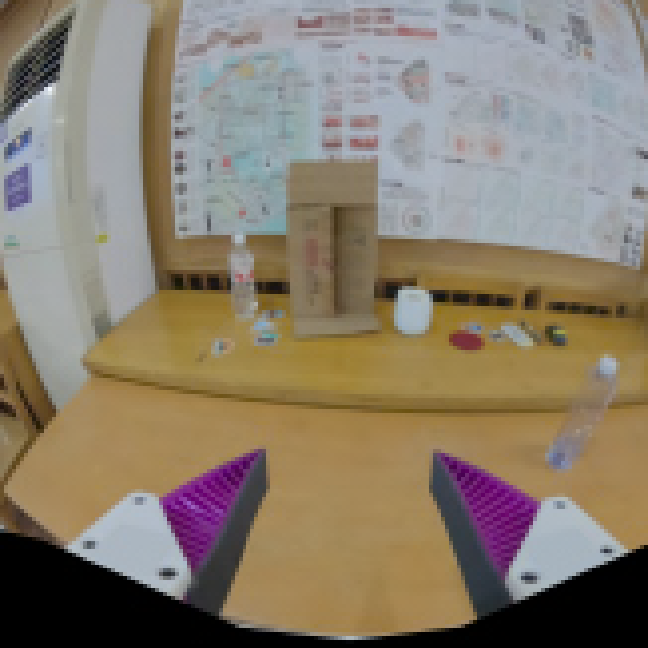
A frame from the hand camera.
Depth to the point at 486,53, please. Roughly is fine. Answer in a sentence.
In this image, the depth of the point at 486,53 is roughly 68 centimeters.

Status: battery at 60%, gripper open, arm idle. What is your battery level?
60%.

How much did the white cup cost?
Can't tell from the photo.

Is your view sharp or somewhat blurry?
Somewhat blurry.

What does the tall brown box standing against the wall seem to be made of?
Cardboard.

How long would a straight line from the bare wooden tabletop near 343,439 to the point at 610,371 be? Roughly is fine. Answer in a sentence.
A straight line from the bare wooden tabletop near 343,439 to the point at 610,371 would be 48 centimeters long.

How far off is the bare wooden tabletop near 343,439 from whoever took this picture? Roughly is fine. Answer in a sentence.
Seen from the camera, the bare wooden tabletop near 343,439 lies at a depth of 61 centimeters.

